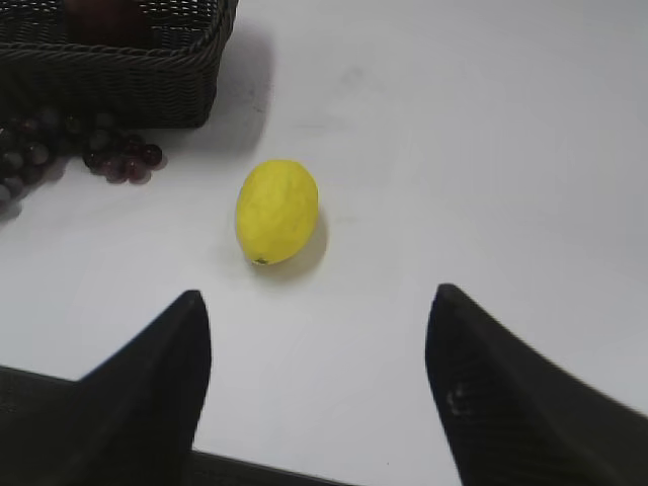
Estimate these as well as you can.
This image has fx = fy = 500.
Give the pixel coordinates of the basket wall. (120, 85)
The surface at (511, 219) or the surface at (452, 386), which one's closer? The surface at (452, 386).
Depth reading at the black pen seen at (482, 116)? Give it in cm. Not in the image.
